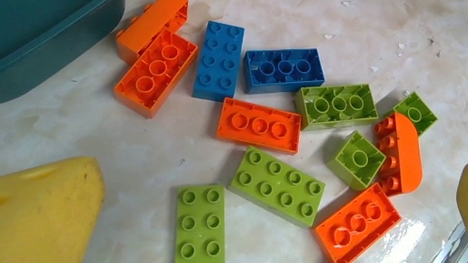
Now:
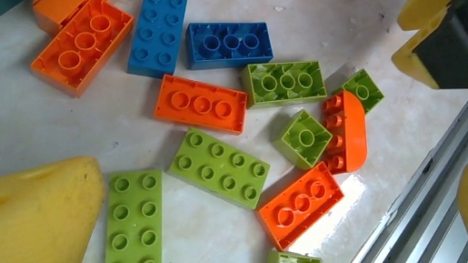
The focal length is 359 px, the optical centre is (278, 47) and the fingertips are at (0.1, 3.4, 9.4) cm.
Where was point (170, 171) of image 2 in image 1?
[231, 187]
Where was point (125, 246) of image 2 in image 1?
[192, 255]
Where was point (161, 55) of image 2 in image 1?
[222, 80]
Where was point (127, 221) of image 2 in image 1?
[194, 231]
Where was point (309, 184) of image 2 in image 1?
[364, 205]
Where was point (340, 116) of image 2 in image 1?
[392, 138]
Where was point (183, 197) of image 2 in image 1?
[243, 213]
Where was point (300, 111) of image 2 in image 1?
[352, 132]
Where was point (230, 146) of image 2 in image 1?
[286, 164]
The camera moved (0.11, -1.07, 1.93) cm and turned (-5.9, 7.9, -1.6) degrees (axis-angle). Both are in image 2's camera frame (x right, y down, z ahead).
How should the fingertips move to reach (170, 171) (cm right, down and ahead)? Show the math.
Match in image 1: (231, 187)
Lens distortion: small
Without the rotation = (231, 187) rotated by (5.9, -7.9, 1.6) degrees = (178, 147)
Disparity in y = 147 - 171 = -24 px
Pixels from centre = 147 - 47 = 100 px
Depth = (focal length * move down - pixels from centre * move ahead) / disparity = (359 * (-1.07) - 100 * 1.93) / (-24) = (-384.13 - 193) / (-24) = -577.13 / (-24) = 24.0 cm
Right of the camera = (x - centre x) * depth / focal length = (170 - 278) * 24.0 / 359 = -7.2 cm
Down from the camera = (y - centre y) * depth / focal length = (171 - 47) * 24.0 / 359 = 8.3 cm
From the fingertips = (right, down, depth) - fingertips = (-7.2, 8.3, 24.0) - (0.1, 3.4, 9.4) = (-7.3, 4.9, 14.6) cm
Is that point where the fingertips would close? no
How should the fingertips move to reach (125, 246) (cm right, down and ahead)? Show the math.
Match in image 1: (192, 255)
Lens distortion: small
Without the rotation = (192, 255) rotated by (5.9, -7.9, 1.6) degrees = (138, 213)
Disparity in y = 213 - 246 = -33 px
Pixels from centre = 213 - 47 = 166 px
Depth = (focal length * move down - pixels from centre * move ahead) / disparity = (359 * (-1.07) - 166 * 1.93) / (-33) = (-384.13 - 320.38) / (-33) = -704.51 / (-33) = 21.3 cm
Right of the camera ~ -9.2 cm
Down from the camera ~ 12.0 cm
From the fingertips = (right, down, depth) - fingertips = (-9.2, 12.0, 21.3) - (0.1, 3.4, 9.4) = (-9.3, 8.6, 11.9) cm
Is that point where the fingertips would close? no
